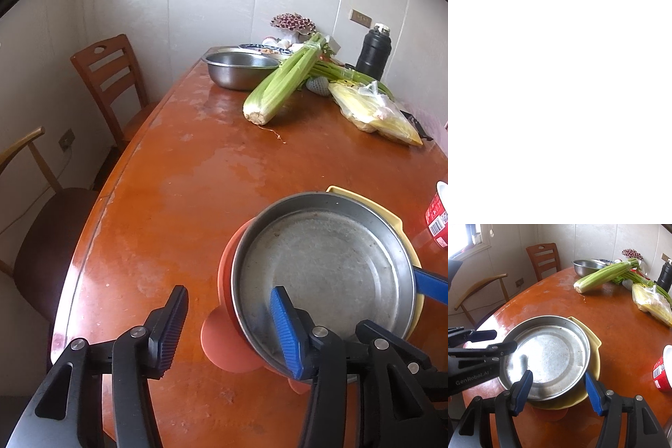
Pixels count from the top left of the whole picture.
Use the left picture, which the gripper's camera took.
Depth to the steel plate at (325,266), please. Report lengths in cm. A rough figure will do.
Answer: 13 centimetres.
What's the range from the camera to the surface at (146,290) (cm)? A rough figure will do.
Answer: 16 centimetres.
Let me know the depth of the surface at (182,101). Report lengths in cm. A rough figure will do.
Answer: 34 centimetres.
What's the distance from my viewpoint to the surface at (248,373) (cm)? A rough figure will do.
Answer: 13 centimetres.
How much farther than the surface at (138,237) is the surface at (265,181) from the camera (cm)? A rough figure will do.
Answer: 4 centimetres.
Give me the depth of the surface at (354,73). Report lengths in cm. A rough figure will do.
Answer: 37 centimetres.
